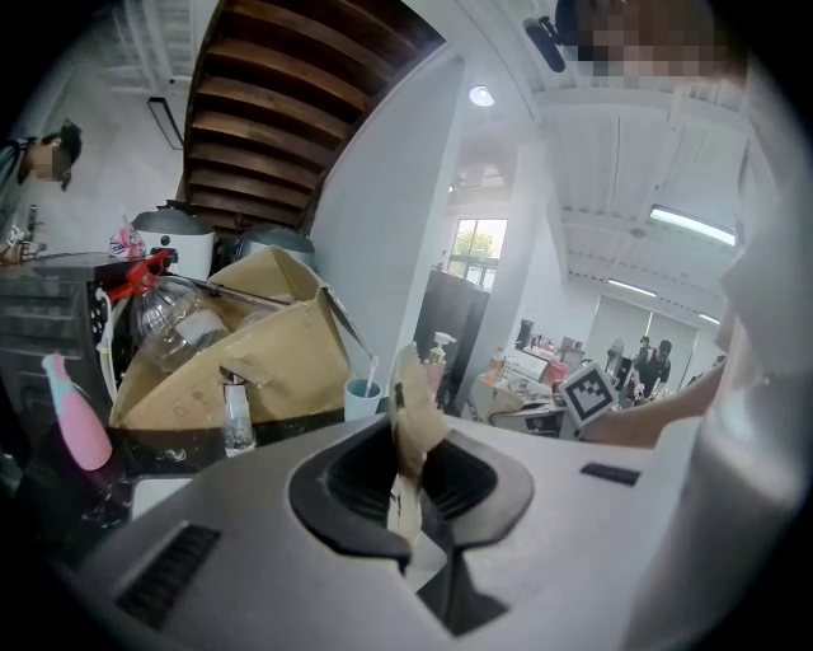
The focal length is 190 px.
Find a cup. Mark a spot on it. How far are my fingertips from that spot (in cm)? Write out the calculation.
Where the fingertips would meet: at (418, 409), depth ≈ 11.0 cm
Cup: at (361, 402), depth ≈ 37.0 cm
Forward = object depth − fingertip depth = 37.0 − 11.0 = 26.0 cm
Right of the fingertips ≈ -9.7 cm
Down from the fingertips ≈ 11.3 cm
Straight-line distance = √(forward² + right² + down²) = √(26.0² + (-9.7)² + 11.3²) = 30.0 cm
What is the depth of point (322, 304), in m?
0.325
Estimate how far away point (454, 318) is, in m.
1.227
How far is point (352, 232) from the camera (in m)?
1.226
